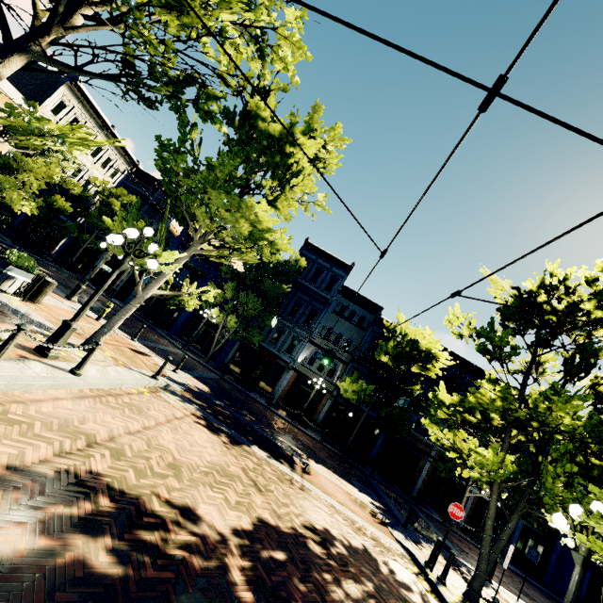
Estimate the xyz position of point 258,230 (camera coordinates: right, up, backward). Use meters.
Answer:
(-1.25, 2.07, -8.78)

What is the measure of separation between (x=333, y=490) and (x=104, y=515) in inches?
371

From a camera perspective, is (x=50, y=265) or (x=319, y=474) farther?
(x=50, y=265)

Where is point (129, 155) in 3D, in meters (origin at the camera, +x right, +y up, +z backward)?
(-18.95, 16.04, -33.22)

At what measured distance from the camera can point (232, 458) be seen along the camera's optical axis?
8.14 metres

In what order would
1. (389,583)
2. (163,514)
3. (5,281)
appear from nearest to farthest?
(163,514) < (389,583) < (5,281)

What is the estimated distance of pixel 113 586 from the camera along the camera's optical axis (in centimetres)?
298

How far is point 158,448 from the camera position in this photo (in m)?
6.20

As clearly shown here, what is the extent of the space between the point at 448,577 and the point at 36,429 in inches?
463

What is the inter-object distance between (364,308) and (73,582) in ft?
86.3

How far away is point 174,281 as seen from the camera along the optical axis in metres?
28.0

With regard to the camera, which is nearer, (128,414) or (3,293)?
(128,414)

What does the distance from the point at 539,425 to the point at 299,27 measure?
10828mm

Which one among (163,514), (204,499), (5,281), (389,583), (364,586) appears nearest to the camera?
(163,514)

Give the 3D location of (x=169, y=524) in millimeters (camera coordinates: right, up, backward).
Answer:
(-1876, -3158, -4273)

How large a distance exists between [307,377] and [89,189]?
1176 inches

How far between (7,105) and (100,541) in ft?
25.2

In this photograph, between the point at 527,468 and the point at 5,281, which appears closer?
the point at 5,281

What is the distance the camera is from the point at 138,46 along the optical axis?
546 cm

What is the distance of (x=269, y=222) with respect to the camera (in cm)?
834

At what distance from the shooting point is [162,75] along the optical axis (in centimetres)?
568

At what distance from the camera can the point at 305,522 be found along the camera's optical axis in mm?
7129

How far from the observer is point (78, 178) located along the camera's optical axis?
30266mm
